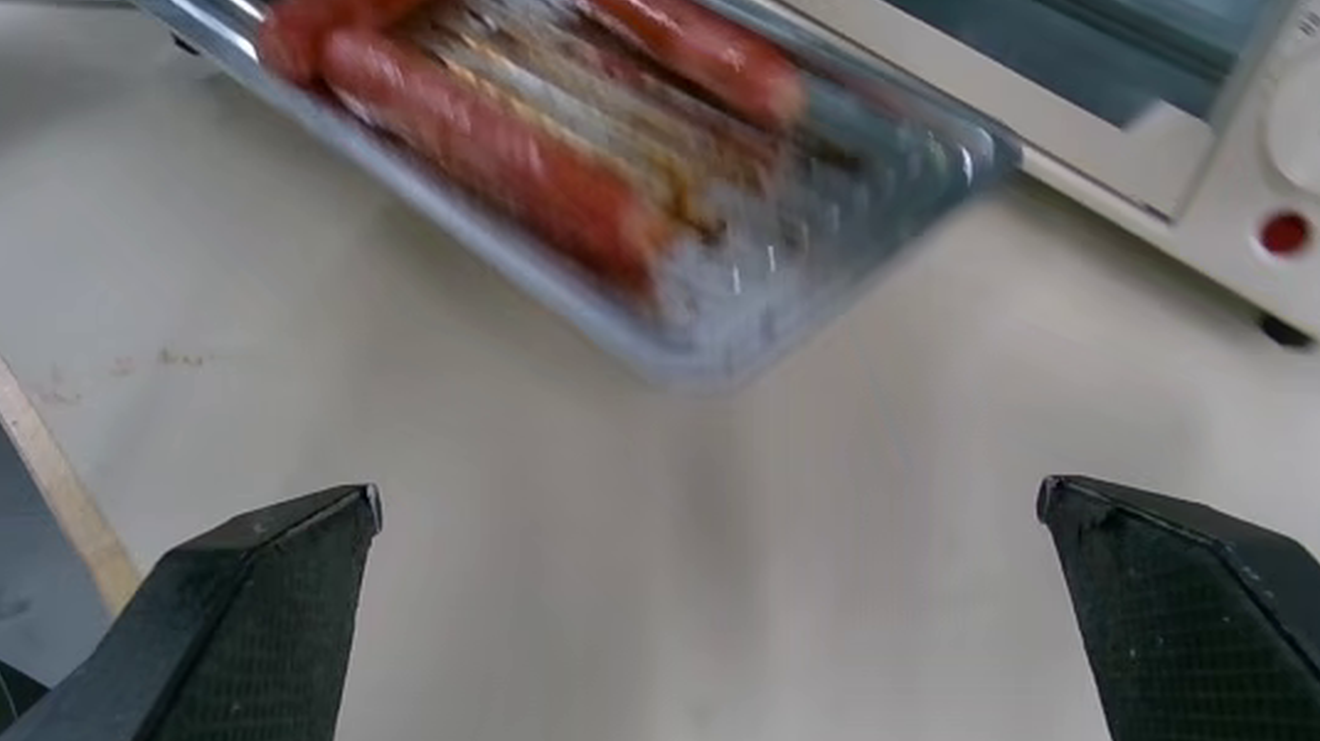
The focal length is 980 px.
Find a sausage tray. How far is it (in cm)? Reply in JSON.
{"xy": [744, 193], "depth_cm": 24.2}
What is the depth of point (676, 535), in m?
0.228
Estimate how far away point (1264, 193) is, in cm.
27.1
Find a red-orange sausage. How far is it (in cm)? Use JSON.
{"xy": [557, 188], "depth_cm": 21.8}
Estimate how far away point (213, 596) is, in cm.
7.0
